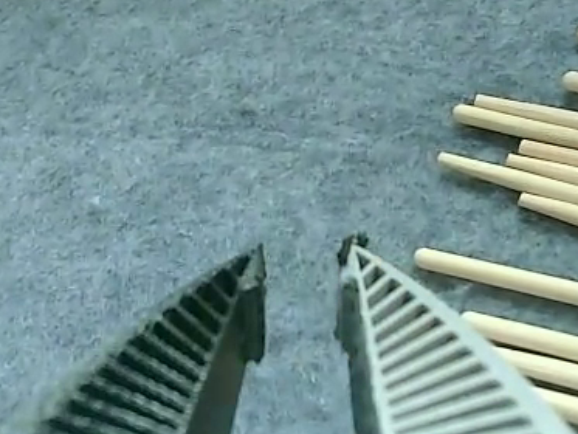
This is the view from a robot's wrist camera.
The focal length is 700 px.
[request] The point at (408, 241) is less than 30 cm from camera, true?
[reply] Yep.
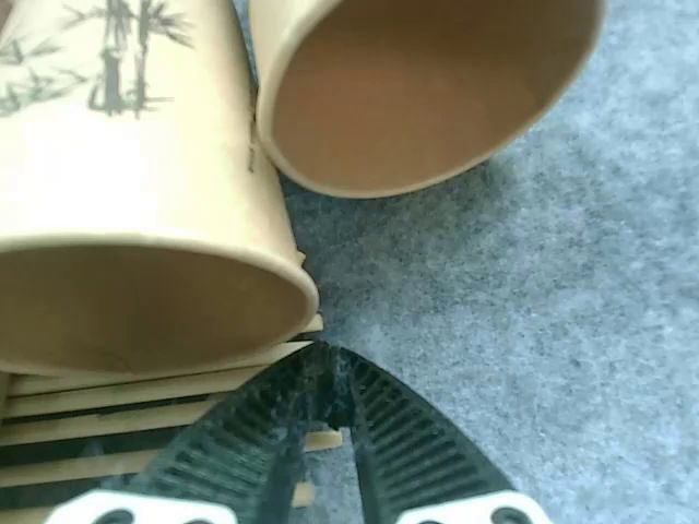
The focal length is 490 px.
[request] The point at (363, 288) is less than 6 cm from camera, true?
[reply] Nope.
